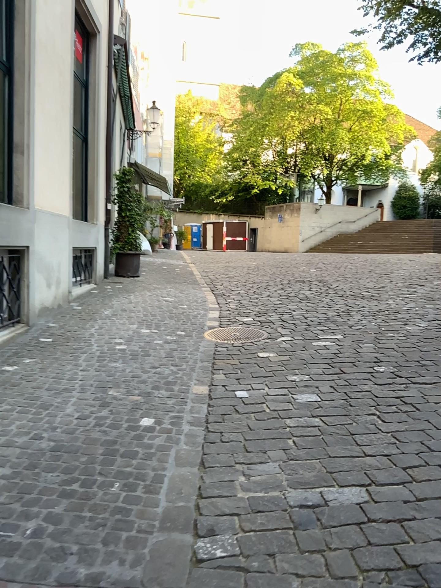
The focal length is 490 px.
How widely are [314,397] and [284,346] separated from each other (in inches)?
50.7

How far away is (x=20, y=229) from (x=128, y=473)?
2.97m

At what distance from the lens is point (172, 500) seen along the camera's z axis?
2.24m

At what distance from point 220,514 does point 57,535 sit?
680 mm

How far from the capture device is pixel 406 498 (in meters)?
2.31

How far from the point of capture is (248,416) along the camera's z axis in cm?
321

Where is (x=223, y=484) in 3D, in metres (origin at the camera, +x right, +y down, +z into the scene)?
(0.02, 0.96, 2.38)

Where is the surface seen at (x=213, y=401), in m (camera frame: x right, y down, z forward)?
(-0.04, 0.80, 3.42)

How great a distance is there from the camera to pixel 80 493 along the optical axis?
7.41 ft

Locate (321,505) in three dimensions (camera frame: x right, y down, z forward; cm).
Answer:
(46, 99, 222)

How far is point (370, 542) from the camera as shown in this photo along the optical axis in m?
2.00

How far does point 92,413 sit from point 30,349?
1.64m

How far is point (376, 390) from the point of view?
372 centimetres

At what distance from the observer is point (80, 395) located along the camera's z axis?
346cm

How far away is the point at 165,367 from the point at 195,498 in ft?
6.27

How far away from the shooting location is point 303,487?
2369mm

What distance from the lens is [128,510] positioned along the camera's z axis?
7.07 feet
